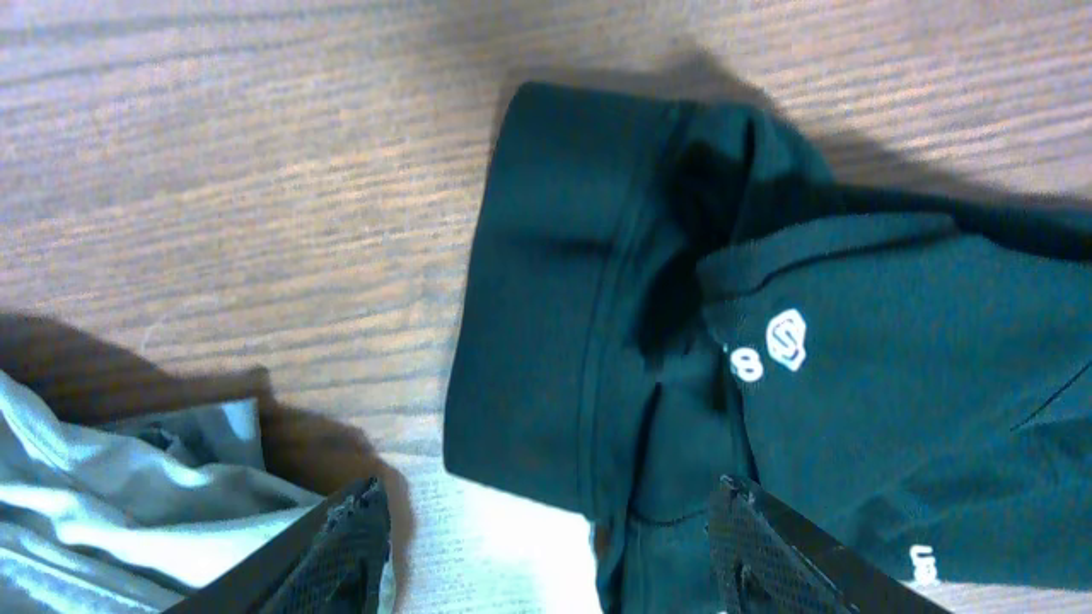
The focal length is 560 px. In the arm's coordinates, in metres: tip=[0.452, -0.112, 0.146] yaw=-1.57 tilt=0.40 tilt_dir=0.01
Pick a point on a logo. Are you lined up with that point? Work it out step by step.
Logo: pixel (787, 330)
Going straight down, the gripper lands at: (548, 370)
Error right in the image ≈ 0.083 m
Error up in the image ≈ 0.022 m
Image right, in the arm's axes = (cos(yaw), sin(yaw)) = (cos(-1.57), sin(-1.57)) = (0.001, -1.000)
Image up, in the arm's axes = (-sin(yaw), cos(yaw)) = (1.000, 0.001)
Move = error right · image right + error up · image up = 0.083 · (0.001, -1.000) + 0.022 · (1.000, 0.001) = (0.022, -0.083) m
Target = tip + move = (0.452, -0.112) + (0.022, -0.083) = (0.474, -0.195) m
Distance to move = √(0.022² + (-0.083)²) = 0.086 m
Lined up (within 0.02 m)? 0.086 ≥ 0.02, so no
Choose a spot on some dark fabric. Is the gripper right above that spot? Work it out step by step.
Dark fabric: pixel (676, 232)
Going straight down, the gripper lands at: (548, 370)
Error right in the image ≈ 0.052 m
Error up in the image ≈ 0.058 m
Image right, in the arm's axes = (cos(yaw), sin(yaw)) = (cos(-1.57), sin(-1.57)) = (0.001, -1.000)
Image up, in the arm's axes = (-sin(yaw), cos(yaw)) = (1.000, 0.001)
Move = error right · image right + error up · image up = 0.052 · (0.001, -1.000) + 0.058 · (1.000, 0.001) = (0.058, -0.052) m
Target = tip + move = (0.452, -0.112) + (0.058, -0.052) = (0.510, -0.164) m
Distance to move = √(0.058² + (-0.052)²) = 0.078 m
Lined up (within 0.02 m)? 0.078 ≥ 0.02, so no
